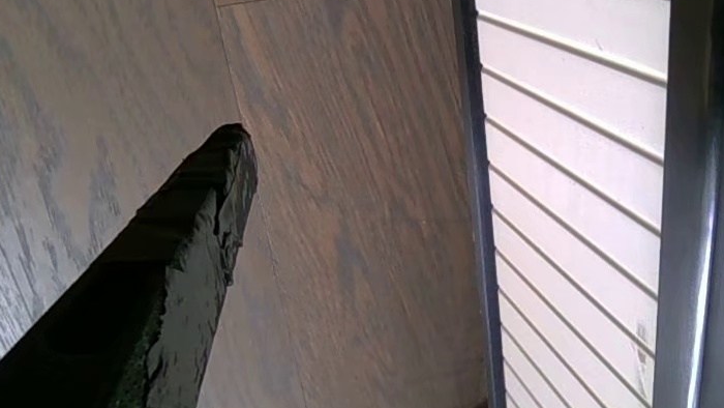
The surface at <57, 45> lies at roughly 33.3 cm from the camera.
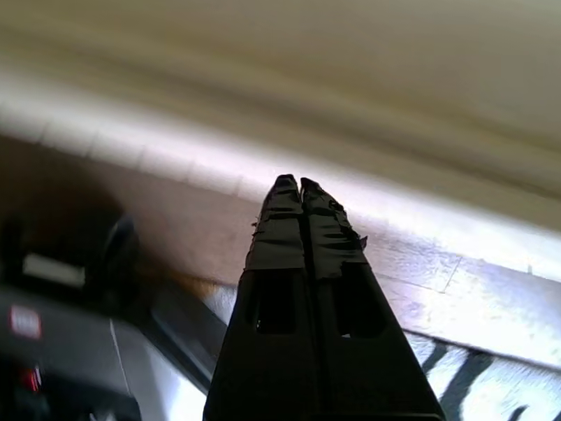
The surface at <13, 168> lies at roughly 63.0 cm from the camera.
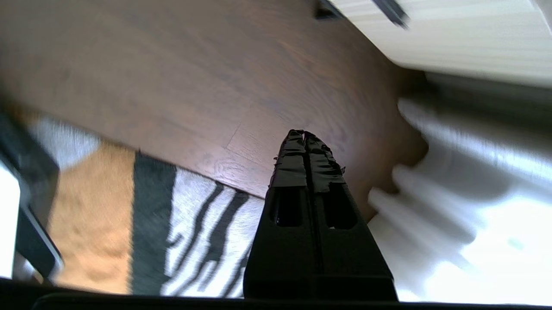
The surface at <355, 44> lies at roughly 68.9 cm from the camera.
